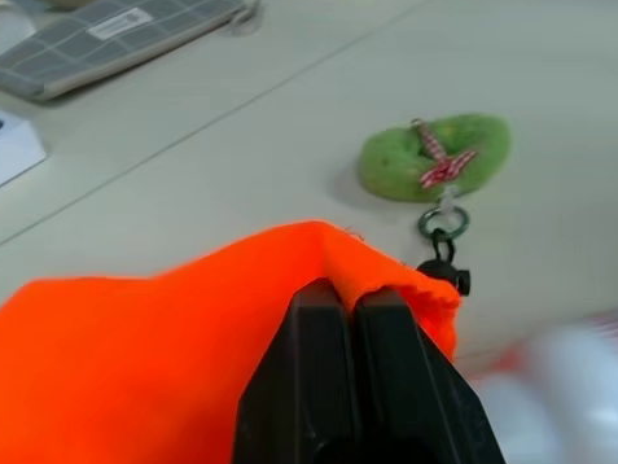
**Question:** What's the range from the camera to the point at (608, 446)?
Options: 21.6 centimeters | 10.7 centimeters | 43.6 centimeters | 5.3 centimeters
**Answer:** 10.7 centimeters

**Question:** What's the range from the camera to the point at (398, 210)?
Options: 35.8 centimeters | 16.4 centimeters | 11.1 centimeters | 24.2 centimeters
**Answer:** 24.2 centimeters

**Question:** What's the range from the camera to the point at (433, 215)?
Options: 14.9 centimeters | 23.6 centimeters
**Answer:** 23.6 centimeters

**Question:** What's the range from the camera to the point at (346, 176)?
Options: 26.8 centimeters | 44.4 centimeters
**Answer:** 26.8 centimeters

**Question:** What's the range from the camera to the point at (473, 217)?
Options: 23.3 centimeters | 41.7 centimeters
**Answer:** 23.3 centimeters

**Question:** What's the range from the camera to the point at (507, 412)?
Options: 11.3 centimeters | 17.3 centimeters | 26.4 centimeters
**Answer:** 11.3 centimeters

